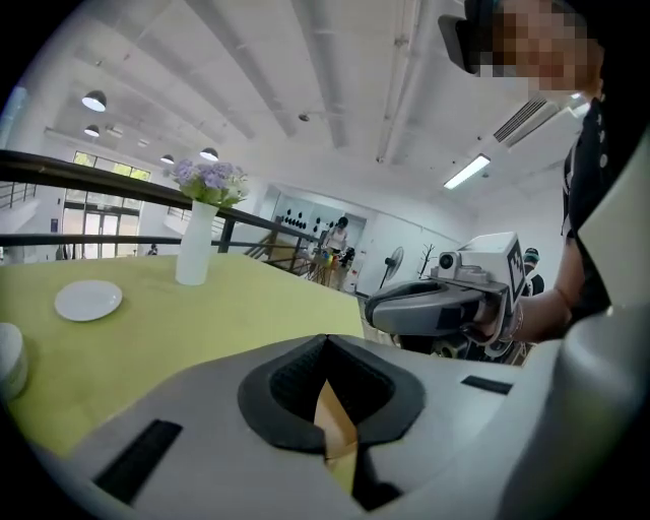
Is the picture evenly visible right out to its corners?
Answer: No, the fisheye view leaves the corners dark.
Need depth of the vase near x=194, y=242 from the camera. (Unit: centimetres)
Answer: 34.2 cm
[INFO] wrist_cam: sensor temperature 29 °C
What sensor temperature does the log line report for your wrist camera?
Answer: 29 °C
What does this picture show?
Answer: It shows a wide-angle view over a grey gripper of a table with a plate and a vase of flowers, with a person on the right holding another gripper device in a large white room.
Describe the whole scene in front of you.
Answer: A yellow-green table holds a white vase of purple and white flowers and a small white plate, with a dark railing behind it. On the right, a person with a pixelated face holds a grey and white gripper device with a camera on it. Beyond them is a bright, white-walled room with ceiling lights, a fan and other people in the background.
